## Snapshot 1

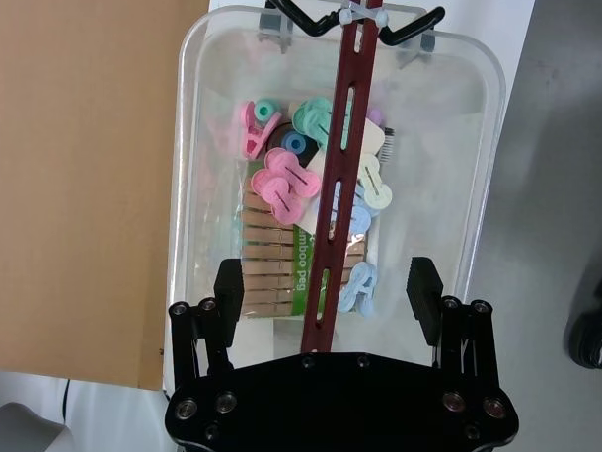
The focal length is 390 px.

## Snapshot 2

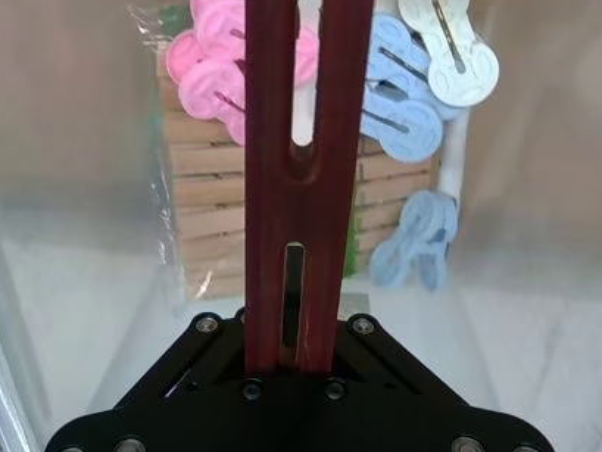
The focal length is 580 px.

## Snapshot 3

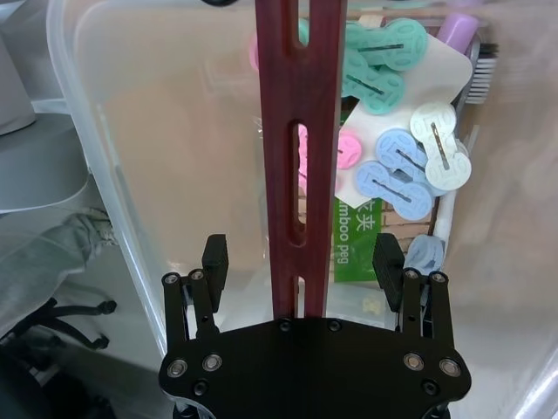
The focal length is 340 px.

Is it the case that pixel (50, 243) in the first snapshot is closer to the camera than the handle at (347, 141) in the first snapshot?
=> No
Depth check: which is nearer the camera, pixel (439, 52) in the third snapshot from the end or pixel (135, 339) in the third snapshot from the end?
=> Of pixel (135, 339) in the third snapshot from the end and pixel (439, 52) in the third snapshot from the end, the one nearer the lens is pixel (439, 52) in the third snapshot from the end.
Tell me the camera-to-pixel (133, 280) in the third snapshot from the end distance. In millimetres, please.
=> Pixel (133, 280) in the third snapshot from the end is at a depth of 433 mm.
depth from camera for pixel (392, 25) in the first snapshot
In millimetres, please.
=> Relative to the camera, pixel (392, 25) in the first snapshot sits at a depth of 226 mm.
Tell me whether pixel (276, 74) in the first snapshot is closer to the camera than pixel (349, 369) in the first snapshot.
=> No
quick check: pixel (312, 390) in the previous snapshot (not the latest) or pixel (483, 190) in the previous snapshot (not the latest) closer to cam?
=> Weighing pixel (312, 390) in the previous snapshot (not the latest) against pixel (483, 190) in the previous snapshot (not the latest) for camera distance, the nearer is pixel (312, 390) in the previous snapshot (not the latest).
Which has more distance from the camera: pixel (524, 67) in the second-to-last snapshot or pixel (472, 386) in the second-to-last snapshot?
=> Of pixel (472, 386) in the second-to-last snapshot and pixel (524, 67) in the second-to-last snapshot, the camera is farther from pixel (472, 386) in the second-to-last snapshot.
